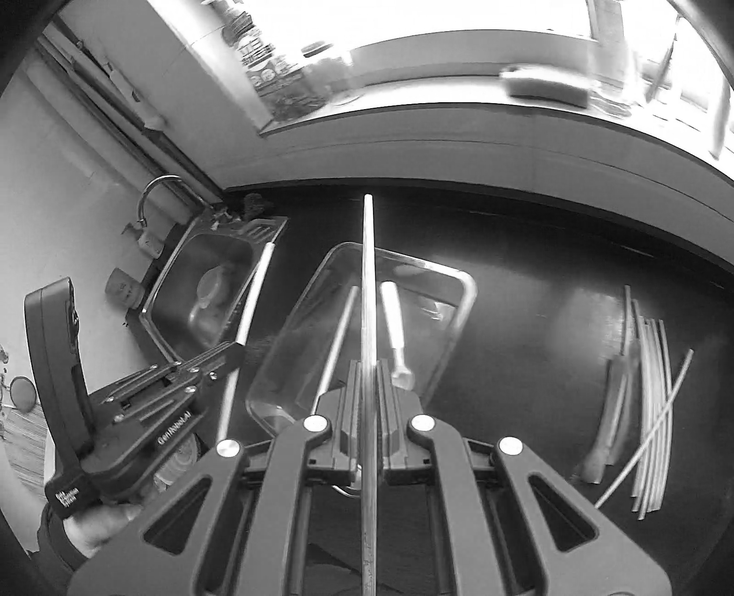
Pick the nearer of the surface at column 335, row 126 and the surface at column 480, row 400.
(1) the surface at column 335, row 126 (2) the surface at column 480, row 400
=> (2) the surface at column 480, row 400
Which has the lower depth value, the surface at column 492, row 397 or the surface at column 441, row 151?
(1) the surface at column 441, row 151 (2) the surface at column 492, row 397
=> (2) the surface at column 492, row 397
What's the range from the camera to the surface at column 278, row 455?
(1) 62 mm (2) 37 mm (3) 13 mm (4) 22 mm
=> (1) 62 mm
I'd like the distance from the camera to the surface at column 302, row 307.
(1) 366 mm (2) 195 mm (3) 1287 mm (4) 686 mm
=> (1) 366 mm
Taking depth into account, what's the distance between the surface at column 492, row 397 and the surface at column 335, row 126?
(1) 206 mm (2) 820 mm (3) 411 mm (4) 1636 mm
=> (3) 411 mm
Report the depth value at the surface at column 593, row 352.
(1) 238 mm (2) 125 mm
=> (1) 238 mm
